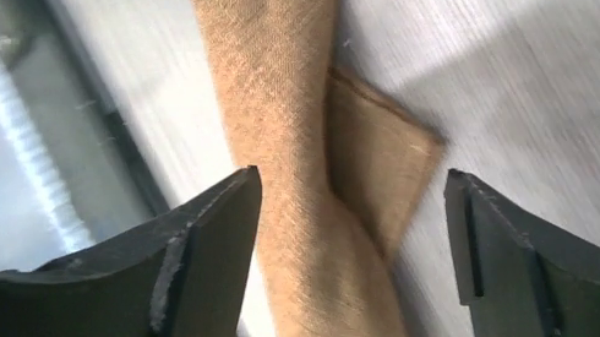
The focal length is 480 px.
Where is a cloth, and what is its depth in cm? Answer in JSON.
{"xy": [266, 3], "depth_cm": 17.4}
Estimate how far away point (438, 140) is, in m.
0.177
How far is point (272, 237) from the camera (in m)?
0.183
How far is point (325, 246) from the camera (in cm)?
18.1
